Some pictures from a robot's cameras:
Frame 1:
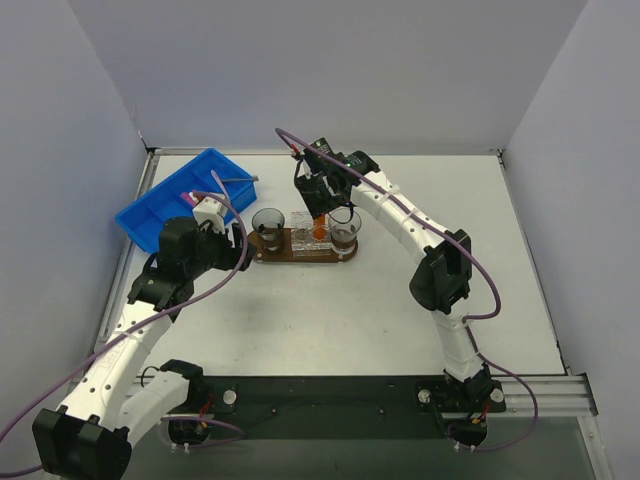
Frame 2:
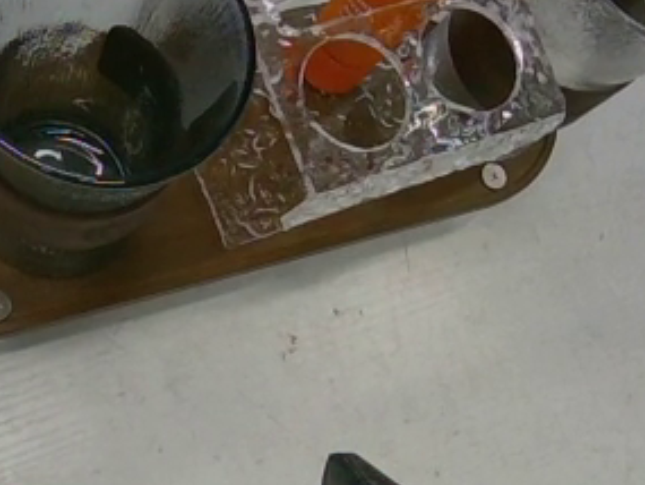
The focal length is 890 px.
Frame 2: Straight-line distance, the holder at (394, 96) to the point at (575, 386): 18.8 centimetres.
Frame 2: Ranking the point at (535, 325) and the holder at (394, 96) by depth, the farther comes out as the point at (535, 325).
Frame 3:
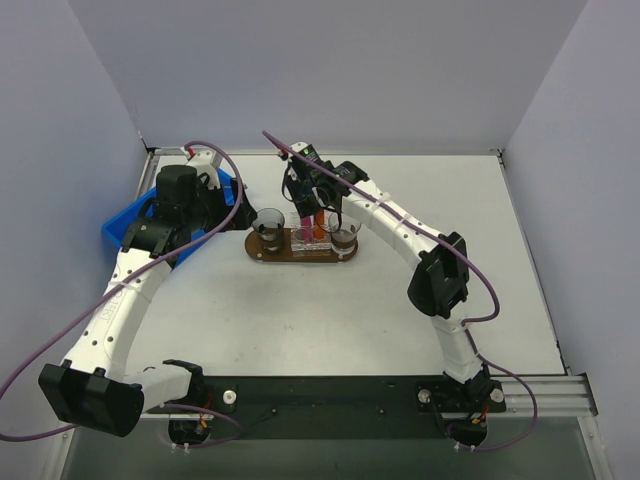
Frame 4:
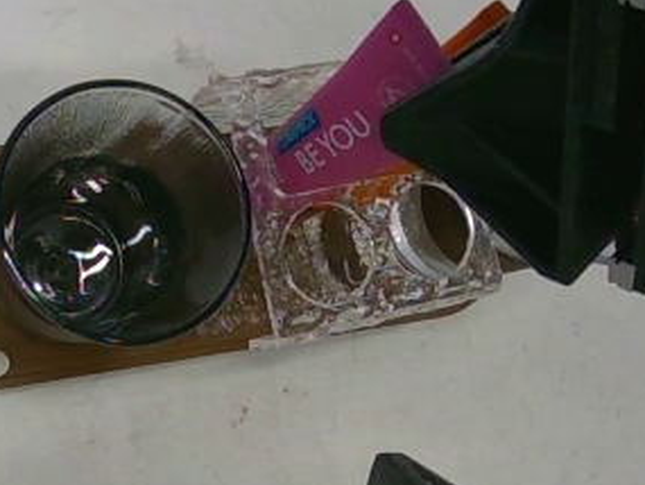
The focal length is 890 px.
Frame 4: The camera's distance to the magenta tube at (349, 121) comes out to 31.1 centimetres.
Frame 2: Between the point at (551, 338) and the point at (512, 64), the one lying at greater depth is the point at (551, 338).
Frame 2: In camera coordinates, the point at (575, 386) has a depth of 41.9 centimetres.
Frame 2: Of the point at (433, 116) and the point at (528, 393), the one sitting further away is the point at (528, 393).
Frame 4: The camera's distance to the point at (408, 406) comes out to 46.2 centimetres.
